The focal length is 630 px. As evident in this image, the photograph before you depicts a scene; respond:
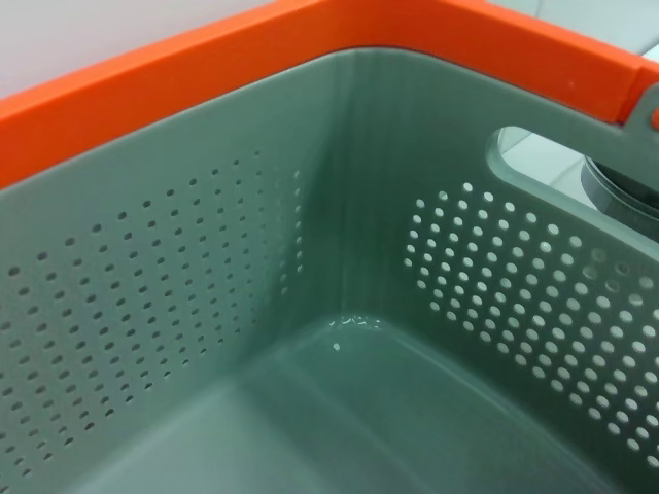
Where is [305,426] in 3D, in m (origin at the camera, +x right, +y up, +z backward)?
(-0.009, -0.090, -0.322)

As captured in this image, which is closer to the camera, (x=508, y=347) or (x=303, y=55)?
(x=303, y=55)

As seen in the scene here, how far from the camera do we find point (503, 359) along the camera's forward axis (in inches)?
12.67

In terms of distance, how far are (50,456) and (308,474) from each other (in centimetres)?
11.7

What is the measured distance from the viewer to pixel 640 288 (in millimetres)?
247

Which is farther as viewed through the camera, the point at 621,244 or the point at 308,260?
the point at 308,260

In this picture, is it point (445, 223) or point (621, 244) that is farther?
point (445, 223)

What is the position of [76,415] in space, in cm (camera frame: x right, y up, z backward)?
(-10.5, -7.1, -27.2)

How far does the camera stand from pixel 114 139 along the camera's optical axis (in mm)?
207

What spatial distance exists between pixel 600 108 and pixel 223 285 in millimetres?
173

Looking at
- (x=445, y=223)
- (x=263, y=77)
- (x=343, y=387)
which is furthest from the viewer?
(x=343, y=387)

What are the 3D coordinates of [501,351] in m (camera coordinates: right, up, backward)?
(0.091, -0.051, -0.319)

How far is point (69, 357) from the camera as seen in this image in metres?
0.249

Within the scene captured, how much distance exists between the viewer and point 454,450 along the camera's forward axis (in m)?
0.316

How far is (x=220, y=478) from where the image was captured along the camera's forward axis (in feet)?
0.994

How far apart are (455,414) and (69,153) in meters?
0.229

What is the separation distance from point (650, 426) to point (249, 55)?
22.8 cm

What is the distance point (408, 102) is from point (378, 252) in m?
0.090

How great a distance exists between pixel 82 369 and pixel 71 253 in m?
0.062

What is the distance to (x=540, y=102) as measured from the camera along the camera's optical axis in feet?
0.776

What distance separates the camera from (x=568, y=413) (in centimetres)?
30.7

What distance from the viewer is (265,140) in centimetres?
25.6

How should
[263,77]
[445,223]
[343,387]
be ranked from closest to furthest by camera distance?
[263,77]
[445,223]
[343,387]
